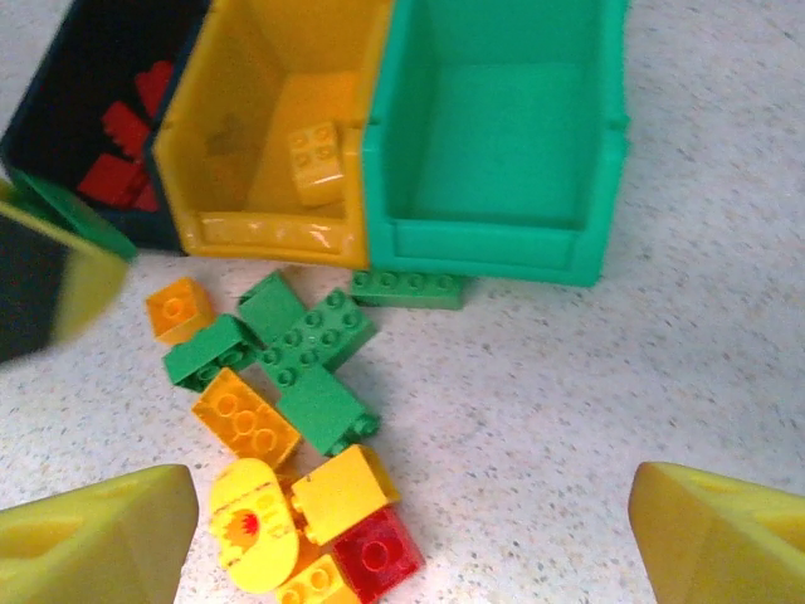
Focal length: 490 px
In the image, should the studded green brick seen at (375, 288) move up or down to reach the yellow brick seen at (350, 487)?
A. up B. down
B.
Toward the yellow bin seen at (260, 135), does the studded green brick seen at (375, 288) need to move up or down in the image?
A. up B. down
A.
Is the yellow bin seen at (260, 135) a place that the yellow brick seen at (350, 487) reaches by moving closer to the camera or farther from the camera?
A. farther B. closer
A.
